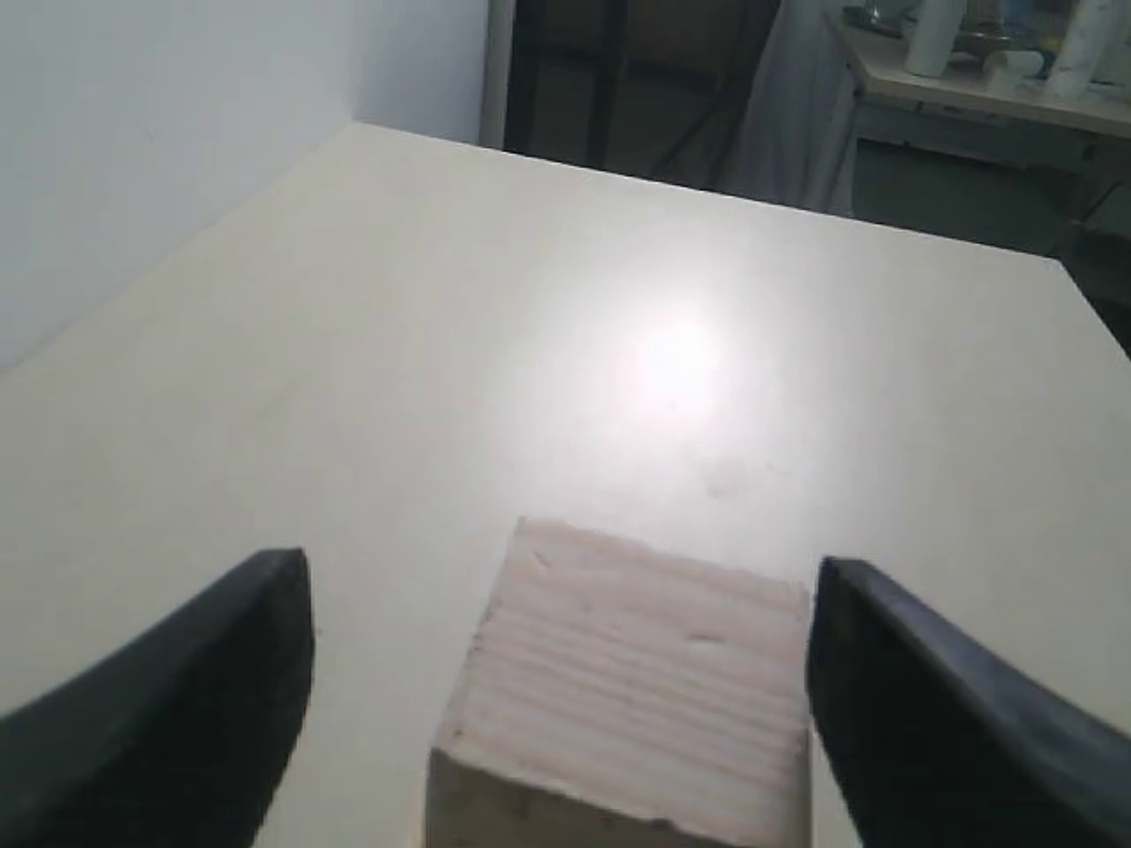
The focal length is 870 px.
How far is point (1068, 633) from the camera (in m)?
0.414
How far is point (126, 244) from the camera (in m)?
0.556
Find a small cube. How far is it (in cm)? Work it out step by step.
Pixel: (630, 707)
Opposite edges: (457, 683), (802, 686)
Span in pixels = √((802 − 457)² + (686 − 683)²) = 345 px
True span ≈ 4.6 cm
Distance = focal length × true span / span in pixels = 870 × 4.6 / 345 = 11.6 cm
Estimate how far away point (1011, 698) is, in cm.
8.3
